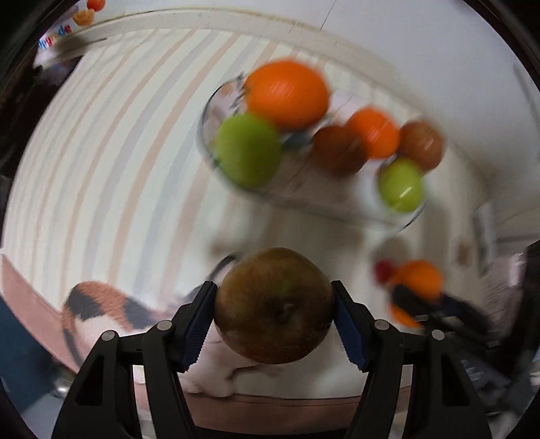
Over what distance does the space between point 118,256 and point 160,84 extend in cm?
21.7

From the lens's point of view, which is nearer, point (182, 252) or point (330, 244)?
point (182, 252)

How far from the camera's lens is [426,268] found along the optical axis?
0.14 meters

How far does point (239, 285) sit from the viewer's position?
0.307 ft

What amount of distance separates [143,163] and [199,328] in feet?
0.59

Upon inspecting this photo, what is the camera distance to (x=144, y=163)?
7.11 inches

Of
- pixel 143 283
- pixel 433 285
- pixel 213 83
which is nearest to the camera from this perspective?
pixel 433 285

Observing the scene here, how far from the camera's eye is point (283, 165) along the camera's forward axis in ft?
0.66

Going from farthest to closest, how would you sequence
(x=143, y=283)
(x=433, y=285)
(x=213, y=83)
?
1. (x=213, y=83)
2. (x=143, y=283)
3. (x=433, y=285)

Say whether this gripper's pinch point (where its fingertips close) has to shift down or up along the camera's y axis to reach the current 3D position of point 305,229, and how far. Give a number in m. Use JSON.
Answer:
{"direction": "up", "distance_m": 0.034}

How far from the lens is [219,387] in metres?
0.17

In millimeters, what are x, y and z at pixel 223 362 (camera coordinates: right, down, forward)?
(-48, 135, 175)

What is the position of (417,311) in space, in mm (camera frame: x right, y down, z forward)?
(110, 62, 118)

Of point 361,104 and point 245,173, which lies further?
point 361,104

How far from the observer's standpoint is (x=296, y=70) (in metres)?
0.14

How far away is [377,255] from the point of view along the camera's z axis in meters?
0.22

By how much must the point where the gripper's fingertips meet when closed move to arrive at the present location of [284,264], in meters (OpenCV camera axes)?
(0.007, -0.018, -0.033)

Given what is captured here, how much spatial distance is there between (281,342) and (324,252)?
0.13 metres

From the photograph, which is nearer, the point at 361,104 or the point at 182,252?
the point at 182,252

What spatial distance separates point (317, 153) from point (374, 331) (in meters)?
0.16

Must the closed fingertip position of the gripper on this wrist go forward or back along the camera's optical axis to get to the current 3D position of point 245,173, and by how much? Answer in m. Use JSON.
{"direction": "forward", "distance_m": 0.020}

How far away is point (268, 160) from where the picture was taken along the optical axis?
0.15 m

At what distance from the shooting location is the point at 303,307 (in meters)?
0.09

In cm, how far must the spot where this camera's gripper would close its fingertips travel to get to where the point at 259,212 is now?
8.6

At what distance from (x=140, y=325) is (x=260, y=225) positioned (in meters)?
0.16

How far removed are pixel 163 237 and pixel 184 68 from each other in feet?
0.75

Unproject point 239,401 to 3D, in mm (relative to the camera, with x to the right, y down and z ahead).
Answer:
(-36, 192, 171)
